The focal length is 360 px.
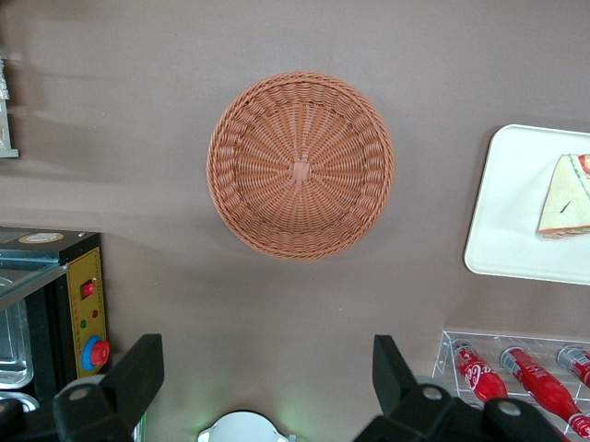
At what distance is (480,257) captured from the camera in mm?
648

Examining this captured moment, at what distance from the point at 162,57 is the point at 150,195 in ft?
0.751

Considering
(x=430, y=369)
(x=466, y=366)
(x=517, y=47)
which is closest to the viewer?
(x=517, y=47)

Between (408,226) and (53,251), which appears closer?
(53,251)

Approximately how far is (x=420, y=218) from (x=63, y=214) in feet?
2.094

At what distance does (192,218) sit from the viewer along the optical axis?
63.7 cm

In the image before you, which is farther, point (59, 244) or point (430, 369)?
point (430, 369)

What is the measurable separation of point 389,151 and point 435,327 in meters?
0.360

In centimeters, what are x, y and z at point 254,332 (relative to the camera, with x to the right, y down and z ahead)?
(-8.3, 20.7, 69.2)

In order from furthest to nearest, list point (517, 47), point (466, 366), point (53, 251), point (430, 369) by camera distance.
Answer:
1. point (430, 369)
2. point (466, 366)
3. point (517, 47)
4. point (53, 251)

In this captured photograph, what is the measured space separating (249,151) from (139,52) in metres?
0.234

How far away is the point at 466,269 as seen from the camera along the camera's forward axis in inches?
25.91

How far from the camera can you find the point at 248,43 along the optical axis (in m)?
0.567

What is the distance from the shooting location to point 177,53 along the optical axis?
0.571 metres

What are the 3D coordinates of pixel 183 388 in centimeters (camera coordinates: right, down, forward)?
(-23.1, 33.0, 72.2)

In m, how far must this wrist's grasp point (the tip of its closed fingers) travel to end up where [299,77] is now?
0.456

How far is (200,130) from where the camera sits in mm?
600

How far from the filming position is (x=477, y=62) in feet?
1.880

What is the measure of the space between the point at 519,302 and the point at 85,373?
31.21 inches

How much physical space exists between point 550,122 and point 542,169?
79 millimetres

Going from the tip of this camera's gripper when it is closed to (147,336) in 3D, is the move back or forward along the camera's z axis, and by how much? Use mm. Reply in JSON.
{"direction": "back", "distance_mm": 21}

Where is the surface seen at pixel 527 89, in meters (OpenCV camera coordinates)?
(0.378, -0.223, 0.583)

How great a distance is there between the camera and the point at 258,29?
1.844 ft

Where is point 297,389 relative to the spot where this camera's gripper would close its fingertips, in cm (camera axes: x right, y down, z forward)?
(1.2, 27.9, 55.8)

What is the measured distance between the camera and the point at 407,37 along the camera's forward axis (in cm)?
56.4

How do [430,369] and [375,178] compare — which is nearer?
[375,178]

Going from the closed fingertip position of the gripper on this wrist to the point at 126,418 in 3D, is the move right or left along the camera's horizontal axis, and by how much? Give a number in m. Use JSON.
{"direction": "left", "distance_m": 0.044}
